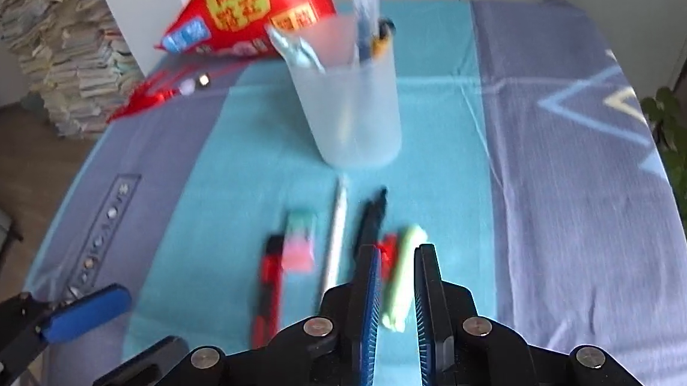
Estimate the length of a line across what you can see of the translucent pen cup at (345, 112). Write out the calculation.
True size ≈ 11.3 cm
Edges: (337, 15), (351, 168)
Size in pixels = √((351 - 337)² + (168 - 15)²) = 154 px
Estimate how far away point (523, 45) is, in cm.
36.3
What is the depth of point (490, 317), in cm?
19.7
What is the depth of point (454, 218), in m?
0.244
